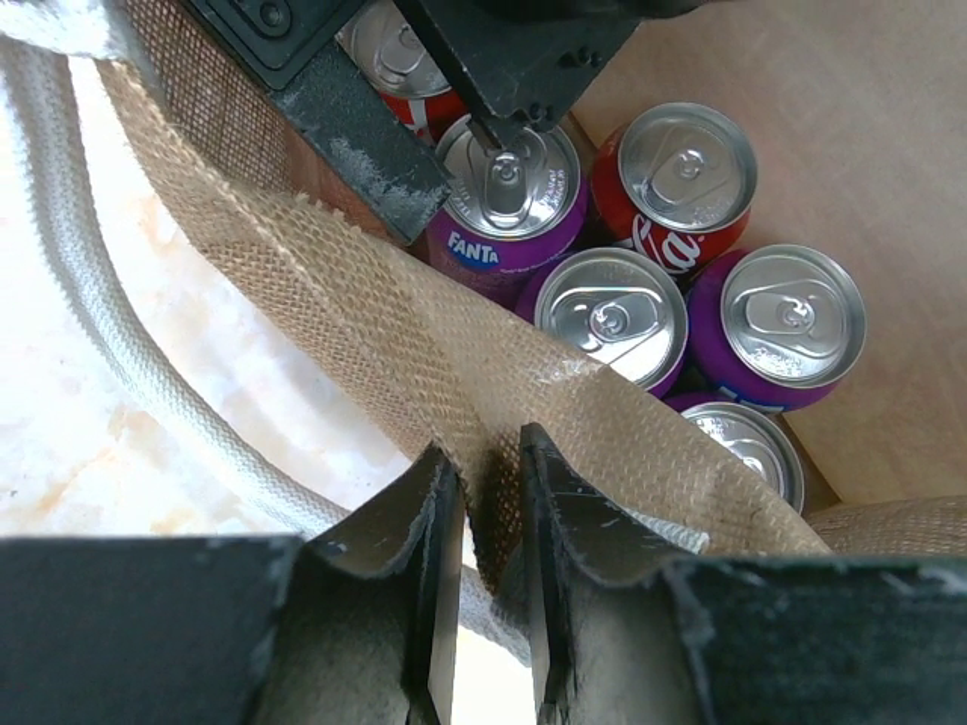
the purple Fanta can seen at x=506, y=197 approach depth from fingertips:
4.0 inches.
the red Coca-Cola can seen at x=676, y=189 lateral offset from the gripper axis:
Right by 2.6 inches.
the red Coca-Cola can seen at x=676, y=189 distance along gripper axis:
4.2 inches.
